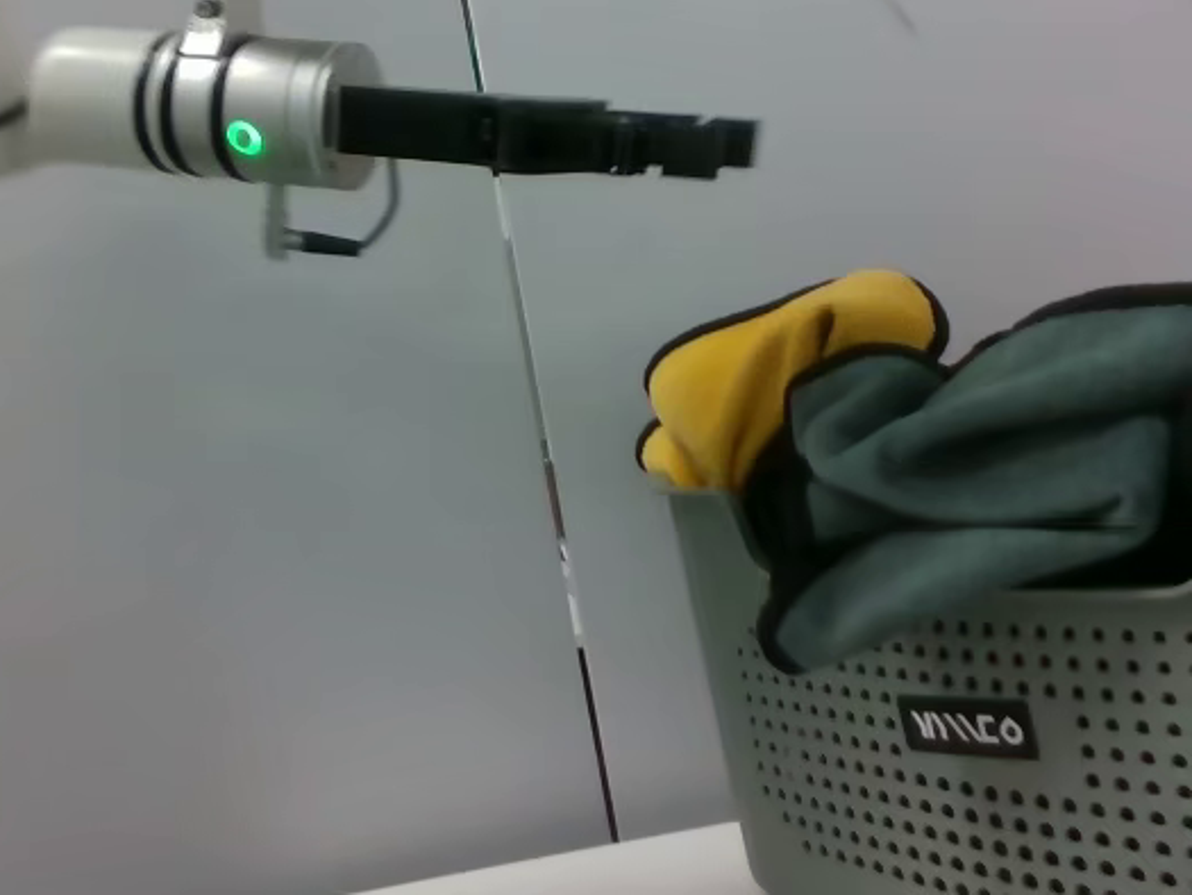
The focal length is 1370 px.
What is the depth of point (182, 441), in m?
0.75
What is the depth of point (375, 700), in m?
0.77
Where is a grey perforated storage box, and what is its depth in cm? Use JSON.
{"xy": [966, 762], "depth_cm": 49.8}
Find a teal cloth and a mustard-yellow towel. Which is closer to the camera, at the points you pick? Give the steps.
Teal cloth: at (1011, 464), depth ≈ 45.5 cm
Mustard-yellow towel: at (773, 385), depth ≈ 56.4 cm
Compare the depths: 45.5 < 56.4
Closer to the camera: teal cloth
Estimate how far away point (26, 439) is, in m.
0.75
